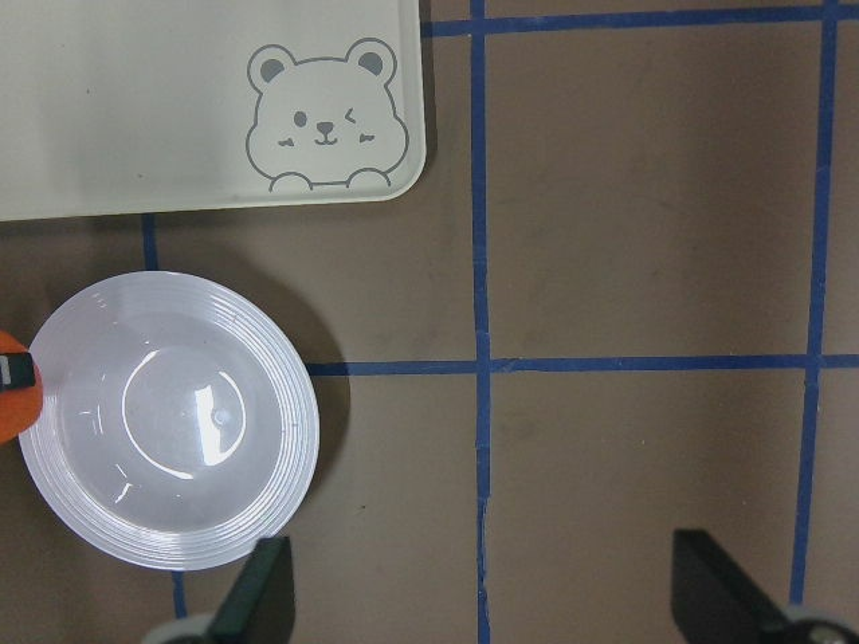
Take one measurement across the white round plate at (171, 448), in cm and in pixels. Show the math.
Actual size ≈ 22.3 cm
Opposite edges: (154, 566), (189, 276)
Size in the image = √((189 − 154)² + (566 − 276)²) = 292 px
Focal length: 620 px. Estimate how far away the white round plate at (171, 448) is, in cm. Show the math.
Depth = focal length × actual size / size in the image = 620 × 22.3 / 292 = 47.3 cm
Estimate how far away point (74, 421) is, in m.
0.462
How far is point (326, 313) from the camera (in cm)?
46.3
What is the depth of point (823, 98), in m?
0.422
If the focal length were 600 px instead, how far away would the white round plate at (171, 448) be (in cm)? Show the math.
Depth = focal length × actual size / size in the image = 600 × 22.3 / 292 = 45.8 cm
